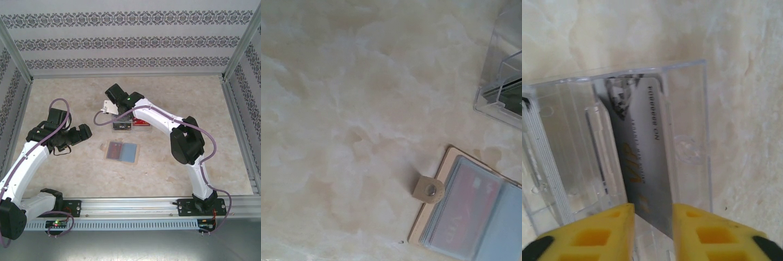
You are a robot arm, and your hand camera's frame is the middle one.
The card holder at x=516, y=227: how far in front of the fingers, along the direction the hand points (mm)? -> 169 mm
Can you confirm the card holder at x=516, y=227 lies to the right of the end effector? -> yes
